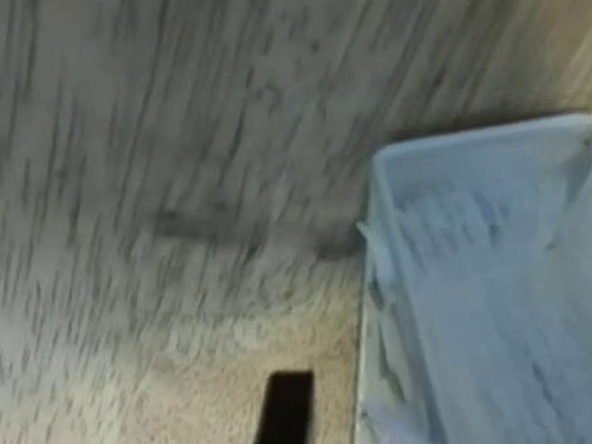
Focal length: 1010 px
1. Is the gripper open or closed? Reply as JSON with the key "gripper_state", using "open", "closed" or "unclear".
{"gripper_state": "unclear"}
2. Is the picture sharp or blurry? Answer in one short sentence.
The picture is blurry, with little fine detail.
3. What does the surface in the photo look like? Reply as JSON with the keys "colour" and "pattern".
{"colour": "greyish brown and tan", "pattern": "streaky, like wood grain"}
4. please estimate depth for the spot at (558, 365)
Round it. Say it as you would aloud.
Fourteen centimetres.
